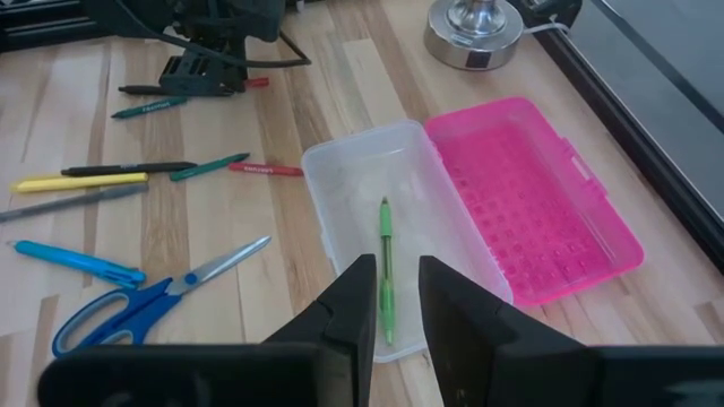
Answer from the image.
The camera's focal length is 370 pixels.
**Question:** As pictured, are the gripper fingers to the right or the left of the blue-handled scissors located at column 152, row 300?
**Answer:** right

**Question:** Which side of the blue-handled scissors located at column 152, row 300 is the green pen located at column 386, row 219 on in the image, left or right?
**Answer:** right

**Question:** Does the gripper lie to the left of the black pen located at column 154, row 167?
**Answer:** no

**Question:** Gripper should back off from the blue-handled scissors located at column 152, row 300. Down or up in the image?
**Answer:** up

